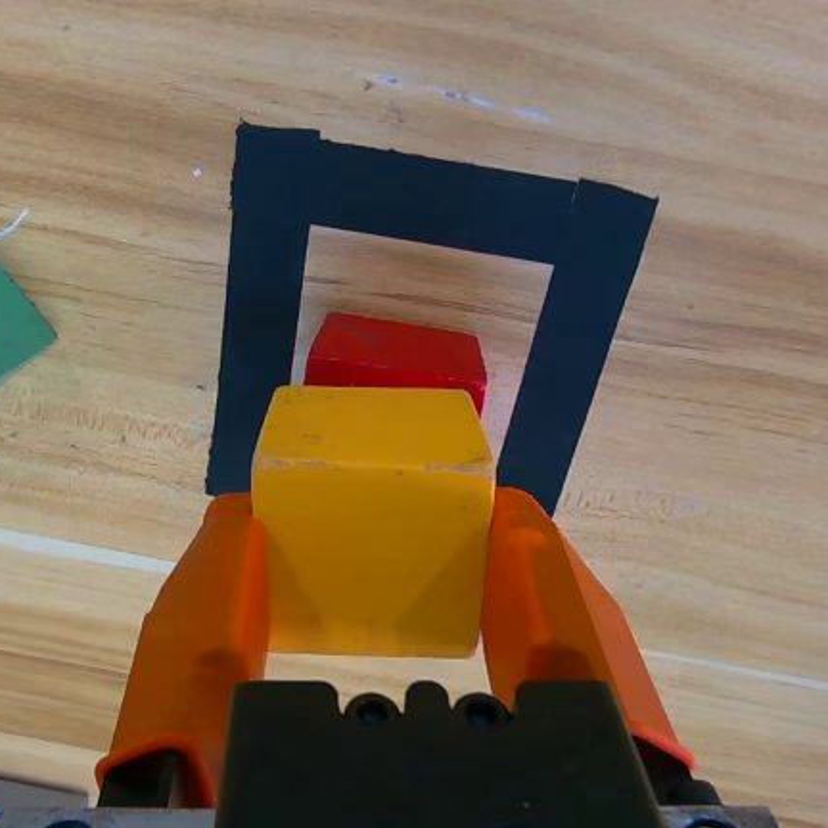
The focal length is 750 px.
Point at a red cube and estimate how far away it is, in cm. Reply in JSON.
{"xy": [393, 357], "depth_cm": 17.2}
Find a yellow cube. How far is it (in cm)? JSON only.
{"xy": [374, 518], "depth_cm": 12.8}
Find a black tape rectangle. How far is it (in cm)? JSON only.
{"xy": [273, 307], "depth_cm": 20.0}
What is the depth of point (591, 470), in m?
0.211
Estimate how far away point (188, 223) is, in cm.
19.2
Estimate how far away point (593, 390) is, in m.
0.201
